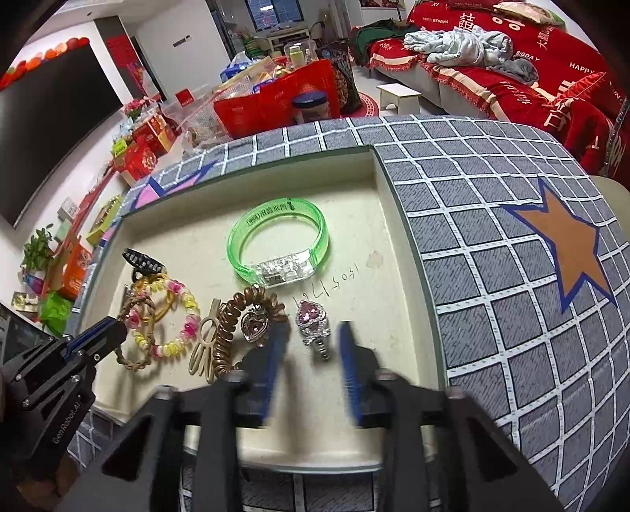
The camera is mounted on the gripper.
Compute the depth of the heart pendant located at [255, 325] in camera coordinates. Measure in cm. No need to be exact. About 14 cm from the camera.
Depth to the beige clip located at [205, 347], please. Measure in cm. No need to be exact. It's roughly 15 cm from the lens.
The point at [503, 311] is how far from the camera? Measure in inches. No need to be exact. Looks like 5 in.
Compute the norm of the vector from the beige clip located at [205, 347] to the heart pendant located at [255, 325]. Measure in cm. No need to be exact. approx 4 cm
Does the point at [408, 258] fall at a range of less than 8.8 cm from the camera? No
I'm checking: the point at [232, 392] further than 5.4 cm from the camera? Yes
